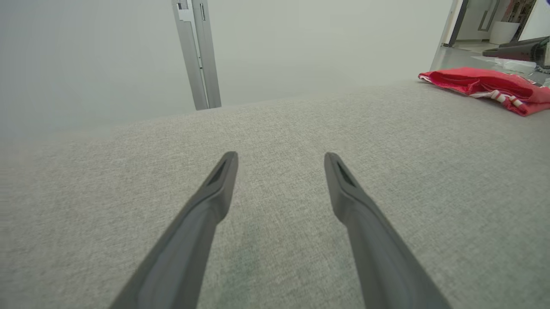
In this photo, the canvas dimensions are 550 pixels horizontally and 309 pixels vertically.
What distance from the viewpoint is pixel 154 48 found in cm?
49.4

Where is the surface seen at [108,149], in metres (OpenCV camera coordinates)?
(-0.163, 0.003, 0.199)

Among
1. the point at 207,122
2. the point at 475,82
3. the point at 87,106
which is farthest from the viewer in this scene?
the point at 87,106

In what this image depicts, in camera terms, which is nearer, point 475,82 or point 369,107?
point 369,107

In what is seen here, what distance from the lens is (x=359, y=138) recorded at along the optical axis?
0.21 meters

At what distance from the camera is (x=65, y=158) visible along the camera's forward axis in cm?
18.9

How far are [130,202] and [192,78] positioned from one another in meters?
0.49

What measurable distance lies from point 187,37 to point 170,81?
0.12 meters

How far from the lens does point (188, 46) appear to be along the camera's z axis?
0.52 m

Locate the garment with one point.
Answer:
[490,86]

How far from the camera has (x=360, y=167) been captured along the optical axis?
17.0 centimetres

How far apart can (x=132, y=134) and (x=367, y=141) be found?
0.25 meters

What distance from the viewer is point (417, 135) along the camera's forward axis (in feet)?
0.70

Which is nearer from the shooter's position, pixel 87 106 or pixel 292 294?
pixel 292 294

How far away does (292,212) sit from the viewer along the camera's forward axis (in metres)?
0.13

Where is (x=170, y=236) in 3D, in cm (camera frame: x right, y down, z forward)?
(-3.1, 2.7, 6.1)

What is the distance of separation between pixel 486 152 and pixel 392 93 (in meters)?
0.18

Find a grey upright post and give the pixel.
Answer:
(198, 55)

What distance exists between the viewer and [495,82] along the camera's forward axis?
0.30 meters
